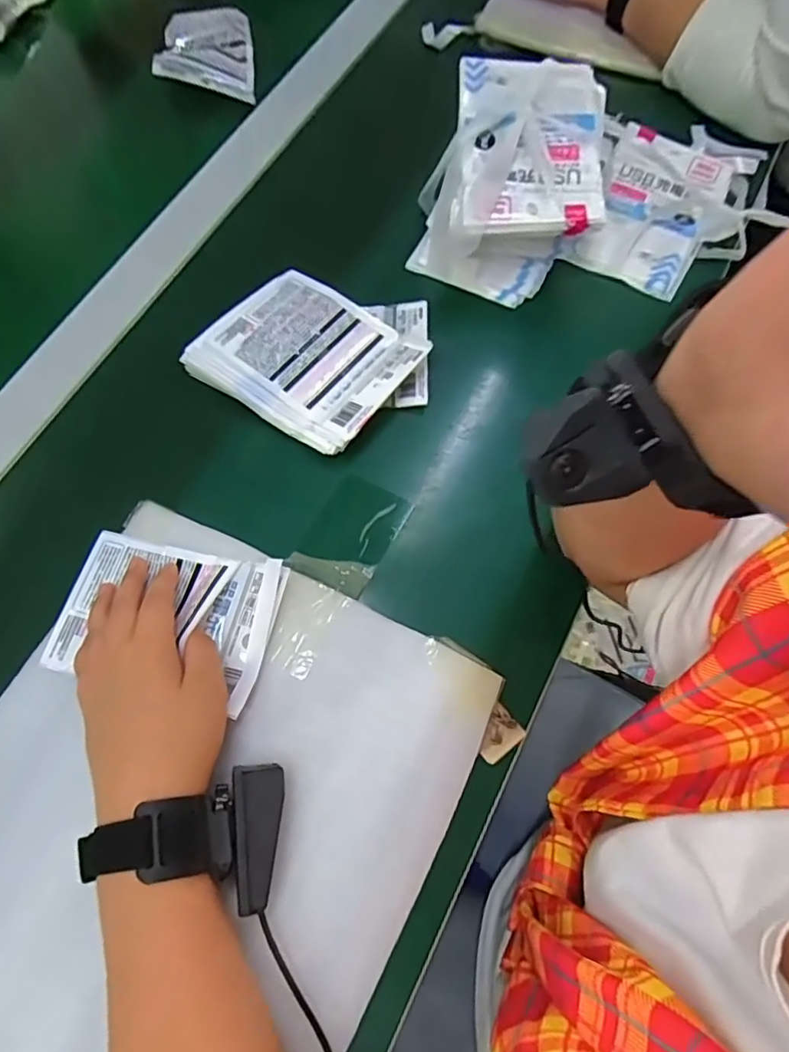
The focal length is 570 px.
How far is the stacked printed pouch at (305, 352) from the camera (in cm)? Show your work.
Opposite edges: (229, 309), (383, 405)
Physical span ≈ 13.8 cm
Apparent span = √((383 - 229)² + (405 - 309)²) = 181 px
Depth = focal length · physical span / apparent span = 570 · 13.8 / 181 = 43.5 cm
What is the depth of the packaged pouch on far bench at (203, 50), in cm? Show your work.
Opposite edges: (152, 58), (254, 58)
Physical span ≈ 10.2 cm
Apparent span = 254 - 152 = 102 px
Depth = focal length · physical span / apparent span = 570 · 10.2 / 102 = 57.0 cm
